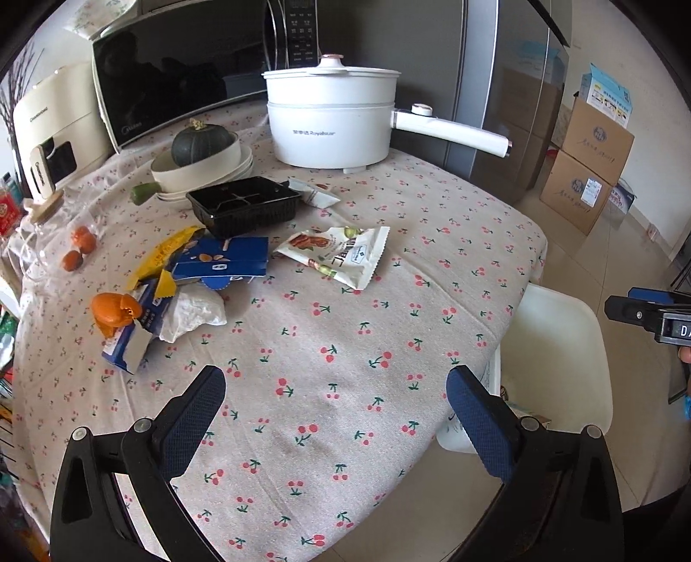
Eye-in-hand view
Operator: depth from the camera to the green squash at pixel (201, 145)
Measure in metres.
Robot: 0.306 meters.
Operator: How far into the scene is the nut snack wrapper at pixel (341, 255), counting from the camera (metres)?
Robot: 0.256 meters.
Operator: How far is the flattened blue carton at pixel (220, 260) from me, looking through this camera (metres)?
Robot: 0.228 meters.
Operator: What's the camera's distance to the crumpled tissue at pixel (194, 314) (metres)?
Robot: 0.208 meters.
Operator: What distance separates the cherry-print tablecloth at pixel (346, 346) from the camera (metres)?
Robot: 0.204 meters.
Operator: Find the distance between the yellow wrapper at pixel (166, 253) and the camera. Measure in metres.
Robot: 0.253 meters.
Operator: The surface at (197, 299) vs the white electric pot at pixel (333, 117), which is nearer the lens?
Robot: The surface at (197, 299).
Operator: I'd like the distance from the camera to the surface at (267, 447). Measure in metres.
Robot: 0.158 meters.
